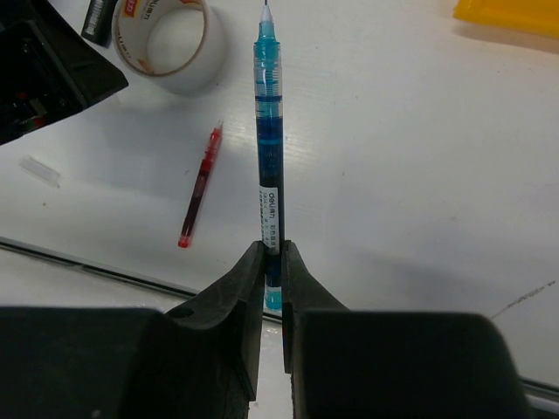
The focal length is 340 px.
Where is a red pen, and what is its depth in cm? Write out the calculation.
Pixel: (214, 141)
Edges: (182, 247), (220, 121)
Size in pixels = sqrt((220 - 182)^2 + (247 - 121)^2) = 132 px
True size: about 12.3 cm
Distance from the camera = focal length * true size / size in pixels = 340 * 12.3 / 132 = 31.7 cm
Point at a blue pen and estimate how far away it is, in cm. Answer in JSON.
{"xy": [266, 47], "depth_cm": 11.1}
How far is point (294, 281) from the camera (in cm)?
9.8
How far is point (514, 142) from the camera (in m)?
0.278
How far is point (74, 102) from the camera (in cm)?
19.4
